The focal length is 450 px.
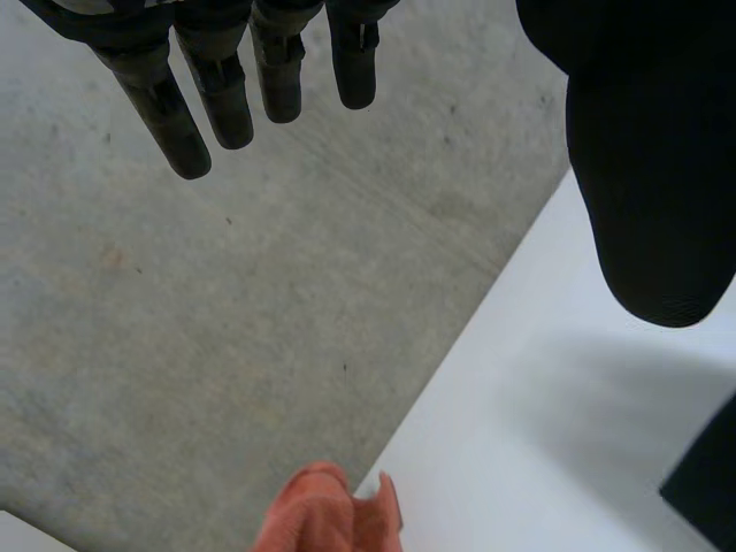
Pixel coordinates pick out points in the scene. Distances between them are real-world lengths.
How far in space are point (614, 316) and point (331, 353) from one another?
1.124ft

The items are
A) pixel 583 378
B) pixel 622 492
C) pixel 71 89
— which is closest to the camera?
pixel 622 492

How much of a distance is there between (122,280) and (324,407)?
29.2cm

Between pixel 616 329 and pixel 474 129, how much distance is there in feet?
1.15

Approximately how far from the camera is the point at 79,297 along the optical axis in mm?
538

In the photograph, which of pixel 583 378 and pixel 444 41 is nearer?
pixel 583 378

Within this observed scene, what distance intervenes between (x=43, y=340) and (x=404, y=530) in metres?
0.47

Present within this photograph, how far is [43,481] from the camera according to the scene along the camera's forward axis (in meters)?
0.55

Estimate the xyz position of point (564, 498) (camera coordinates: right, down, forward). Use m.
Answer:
(0.111, 0.125, 0.255)

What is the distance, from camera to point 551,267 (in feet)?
1.47

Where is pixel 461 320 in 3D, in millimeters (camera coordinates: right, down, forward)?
(118, 52, 578)

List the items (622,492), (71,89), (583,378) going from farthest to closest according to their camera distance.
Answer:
(71,89), (583,378), (622,492)

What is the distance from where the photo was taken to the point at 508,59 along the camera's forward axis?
56.8 centimetres

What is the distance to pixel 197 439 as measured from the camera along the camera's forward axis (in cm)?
55.8

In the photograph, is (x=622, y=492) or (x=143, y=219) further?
(x=143, y=219)

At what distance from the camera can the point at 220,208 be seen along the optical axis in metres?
0.55

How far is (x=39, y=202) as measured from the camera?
0.53 meters

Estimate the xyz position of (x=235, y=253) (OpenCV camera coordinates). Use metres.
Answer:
(-0.163, -0.032, 0.551)

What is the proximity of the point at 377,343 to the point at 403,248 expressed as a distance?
123mm

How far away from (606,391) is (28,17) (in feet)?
2.29

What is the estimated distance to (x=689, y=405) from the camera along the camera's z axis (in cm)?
21.8

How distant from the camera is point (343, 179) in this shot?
55.8cm

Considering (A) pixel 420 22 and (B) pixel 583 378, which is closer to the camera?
(B) pixel 583 378
